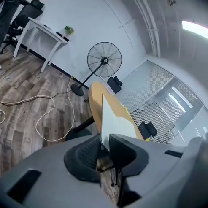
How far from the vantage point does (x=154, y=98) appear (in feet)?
4.421

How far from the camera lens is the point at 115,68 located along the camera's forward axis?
1320 millimetres

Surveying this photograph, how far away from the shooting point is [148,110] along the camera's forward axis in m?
1.346

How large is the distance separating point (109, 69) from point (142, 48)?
170.6 cm

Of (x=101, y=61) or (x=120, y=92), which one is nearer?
(x=101, y=61)

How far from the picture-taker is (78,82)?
1.854 meters

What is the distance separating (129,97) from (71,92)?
4.997 feet

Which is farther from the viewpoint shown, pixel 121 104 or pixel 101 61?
pixel 101 61

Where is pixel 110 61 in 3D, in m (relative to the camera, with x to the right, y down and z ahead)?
(0.141, -0.966, 1.257)

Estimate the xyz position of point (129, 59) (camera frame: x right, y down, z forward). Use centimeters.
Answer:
(83.6, -147.8, 175.4)

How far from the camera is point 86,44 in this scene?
1.207 metres

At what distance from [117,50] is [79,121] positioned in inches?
63.66

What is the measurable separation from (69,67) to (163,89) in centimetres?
255.9

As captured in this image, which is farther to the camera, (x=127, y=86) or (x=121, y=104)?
(x=127, y=86)

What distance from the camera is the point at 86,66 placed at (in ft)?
5.300

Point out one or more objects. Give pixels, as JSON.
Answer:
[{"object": "notebook", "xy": [110, 121]}]

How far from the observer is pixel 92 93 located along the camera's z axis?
292mm

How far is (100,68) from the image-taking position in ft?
4.374
